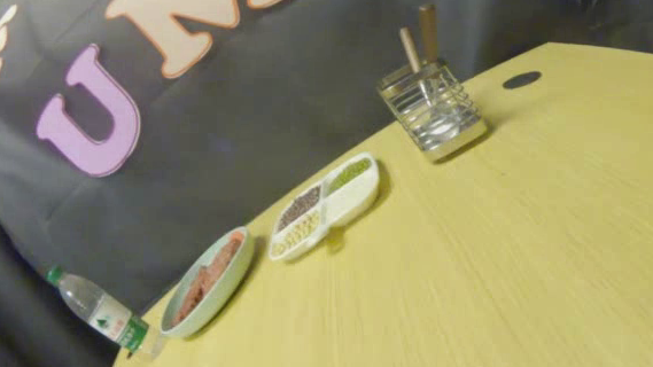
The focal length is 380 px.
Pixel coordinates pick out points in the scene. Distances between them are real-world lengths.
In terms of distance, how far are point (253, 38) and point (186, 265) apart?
2.035 ft

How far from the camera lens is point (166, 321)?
51.9 centimetres

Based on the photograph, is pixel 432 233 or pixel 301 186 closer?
pixel 432 233

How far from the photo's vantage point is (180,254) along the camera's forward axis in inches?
35.28

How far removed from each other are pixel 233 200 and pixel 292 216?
36.3 cm

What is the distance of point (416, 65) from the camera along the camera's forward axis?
0.431 meters

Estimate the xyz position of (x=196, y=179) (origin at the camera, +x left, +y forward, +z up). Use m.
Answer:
(0.296, 0.823, 0.024)

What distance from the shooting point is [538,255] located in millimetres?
181

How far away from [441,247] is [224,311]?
1.055 ft

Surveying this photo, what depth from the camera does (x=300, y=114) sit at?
75.0 centimetres

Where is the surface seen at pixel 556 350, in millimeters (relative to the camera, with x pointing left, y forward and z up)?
(-97, 124, -81)

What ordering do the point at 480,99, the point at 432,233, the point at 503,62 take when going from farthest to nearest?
the point at 503,62 > the point at 480,99 > the point at 432,233

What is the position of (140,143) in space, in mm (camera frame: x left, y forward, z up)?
(440, 800, 129)

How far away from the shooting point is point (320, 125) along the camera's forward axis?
2.474 feet

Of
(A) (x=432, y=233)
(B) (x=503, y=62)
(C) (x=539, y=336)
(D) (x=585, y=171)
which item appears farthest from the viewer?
(B) (x=503, y=62)

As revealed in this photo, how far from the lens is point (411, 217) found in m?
0.325

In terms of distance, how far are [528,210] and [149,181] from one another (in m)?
0.828

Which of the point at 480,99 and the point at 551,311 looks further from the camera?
the point at 480,99

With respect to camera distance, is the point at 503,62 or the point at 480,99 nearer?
the point at 480,99

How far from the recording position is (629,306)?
11.4 cm

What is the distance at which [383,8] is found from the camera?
2.129 ft

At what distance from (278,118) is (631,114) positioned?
629 millimetres

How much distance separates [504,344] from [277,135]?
0.682 m
